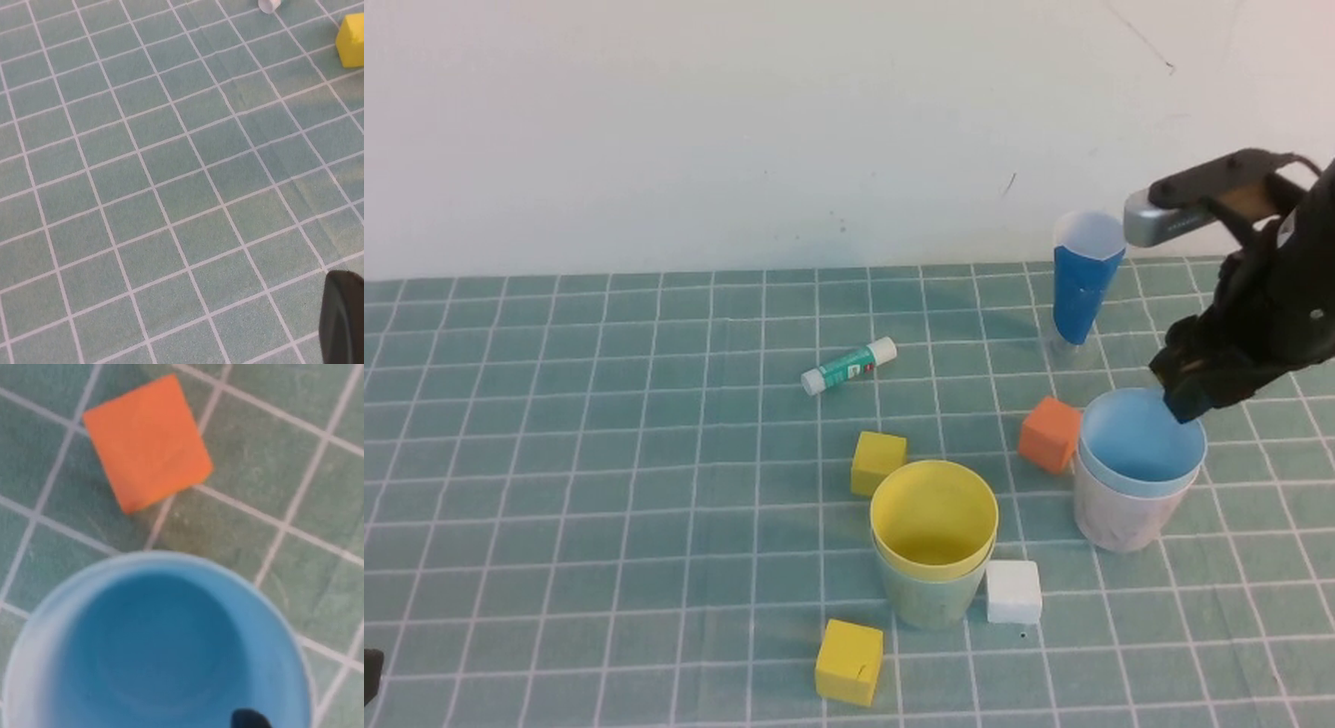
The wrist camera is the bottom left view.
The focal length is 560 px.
**Question:** Determine whether the orange block @ (148, 441) is narrower than 5.3 cm. (Y/N)
**Answer:** Y

**Question:** How far is the orange block @ (148, 441) from where the picture was taken? Roughly is fine.
**Answer:** ~19 cm

